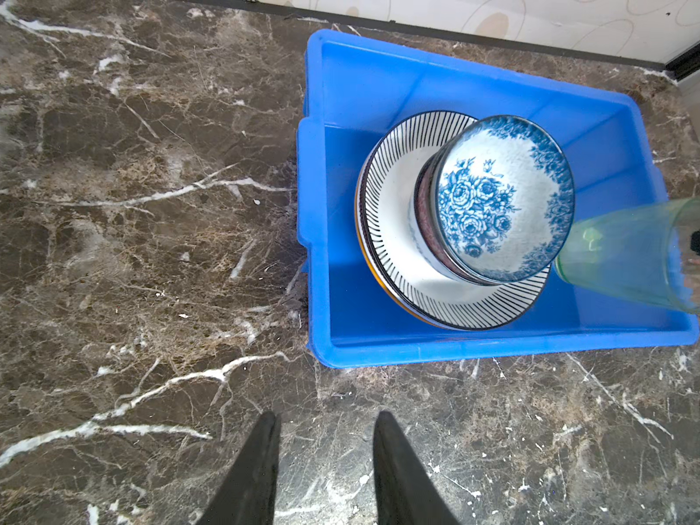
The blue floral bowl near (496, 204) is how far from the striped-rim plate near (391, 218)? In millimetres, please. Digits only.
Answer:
93
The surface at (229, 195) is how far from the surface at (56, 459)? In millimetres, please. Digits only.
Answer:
237
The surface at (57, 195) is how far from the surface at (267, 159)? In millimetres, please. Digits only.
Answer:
186
